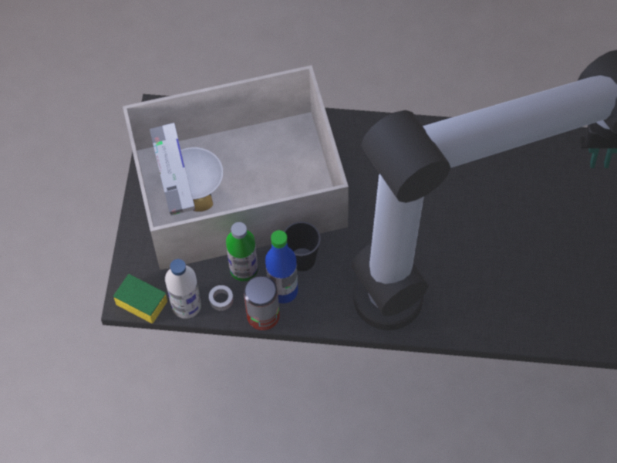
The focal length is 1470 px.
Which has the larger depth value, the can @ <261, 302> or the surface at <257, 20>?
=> The surface at <257, 20>.
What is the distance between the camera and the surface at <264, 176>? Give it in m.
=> 3.12 m.
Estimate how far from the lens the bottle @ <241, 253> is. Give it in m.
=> 2.90 m.
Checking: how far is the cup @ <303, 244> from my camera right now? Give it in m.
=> 3.02 m.
